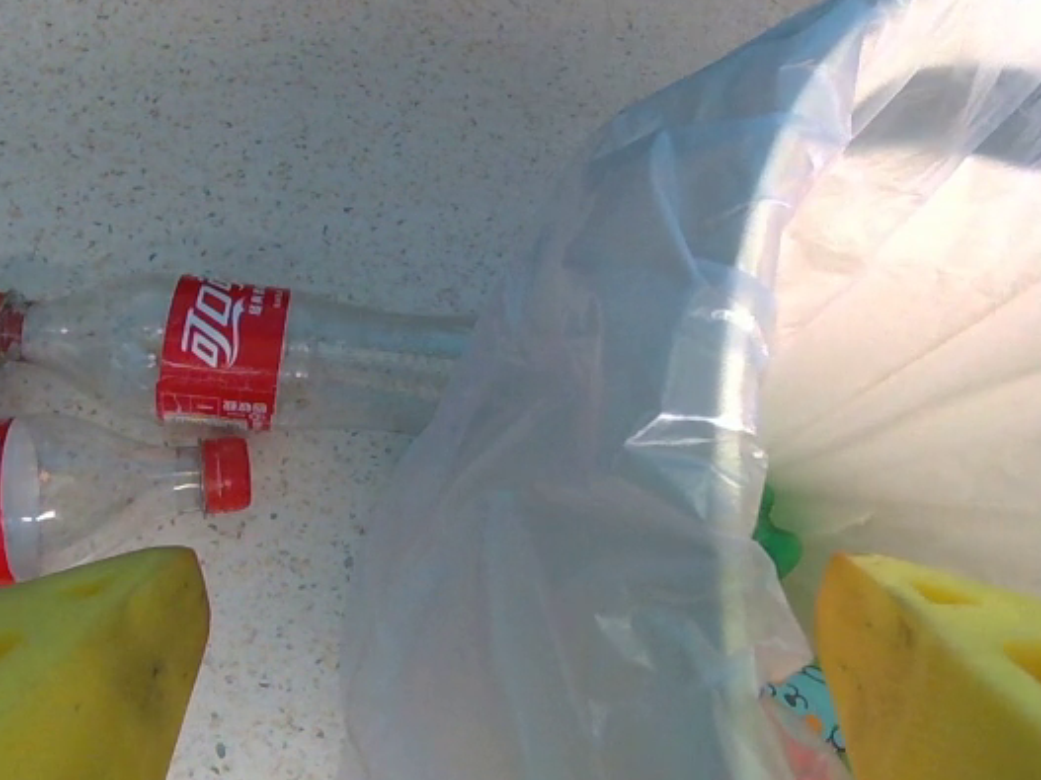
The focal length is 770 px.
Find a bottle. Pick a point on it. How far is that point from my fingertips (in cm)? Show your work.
Where the fingertips would meet: pixel (507, 593), depth: about 9.3 cm
Bottle: pixel (174, 350), depth: about 30.0 cm
Ahead = object depth - fingertip depth = 30.0 - 9.3 = 20.7 cm
Right of the fingertips: about -12.8 cm
Down from the fingertips: about -1.9 cm
Straight-line distance = sqrt(ahead^2 + right^2 + down^2) = sqrt(20.7^2 + (-12.8)^2 + (-1.9)^2) = 24.4 cm
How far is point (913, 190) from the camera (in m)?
0.199
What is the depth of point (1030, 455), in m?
0.263
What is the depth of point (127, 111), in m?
0.405
